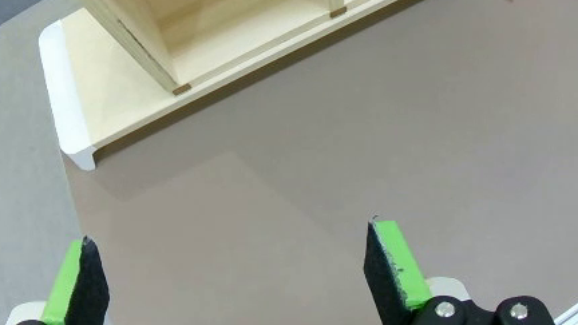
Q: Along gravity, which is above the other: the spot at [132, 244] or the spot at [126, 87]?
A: the spot at [126, 87]
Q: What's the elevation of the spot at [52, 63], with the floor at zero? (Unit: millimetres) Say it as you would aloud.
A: forty-eight millimetres
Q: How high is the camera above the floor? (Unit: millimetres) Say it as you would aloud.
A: five hundred eighteen millimetres
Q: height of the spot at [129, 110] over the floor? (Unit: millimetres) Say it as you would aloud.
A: forty-nine millimetres
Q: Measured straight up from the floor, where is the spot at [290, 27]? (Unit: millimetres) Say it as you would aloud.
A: sixty-five millimetres
